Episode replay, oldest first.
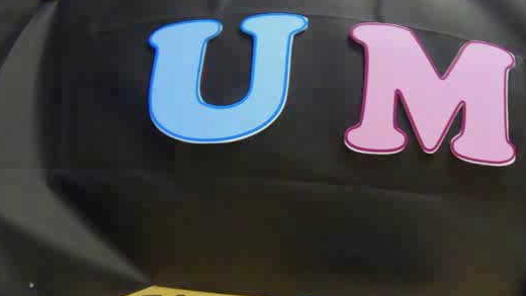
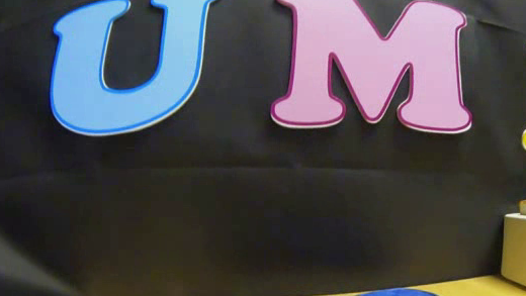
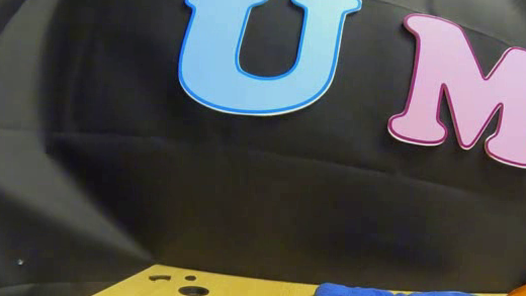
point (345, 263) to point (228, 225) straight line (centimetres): 24.2
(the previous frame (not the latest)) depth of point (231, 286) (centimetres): 51.8
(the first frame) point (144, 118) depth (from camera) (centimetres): 65.0
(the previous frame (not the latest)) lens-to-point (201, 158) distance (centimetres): 51.8
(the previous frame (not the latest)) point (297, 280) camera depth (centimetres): 51.0
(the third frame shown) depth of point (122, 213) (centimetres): 61.0
